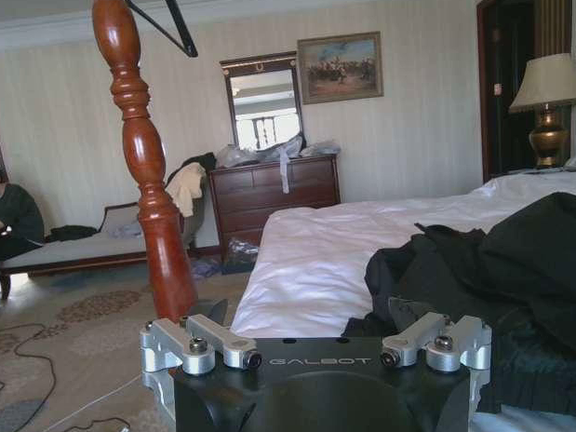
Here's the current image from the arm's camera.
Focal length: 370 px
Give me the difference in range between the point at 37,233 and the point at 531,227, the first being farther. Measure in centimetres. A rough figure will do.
approx. 280 cm
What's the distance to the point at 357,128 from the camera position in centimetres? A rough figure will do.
approx. 376 cm
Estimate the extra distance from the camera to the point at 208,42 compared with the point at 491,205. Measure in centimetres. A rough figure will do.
approx. 216 cm
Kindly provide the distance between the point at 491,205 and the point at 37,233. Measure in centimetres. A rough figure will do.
approx. 357 cm
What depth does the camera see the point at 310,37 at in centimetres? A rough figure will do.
approx. 362 cm
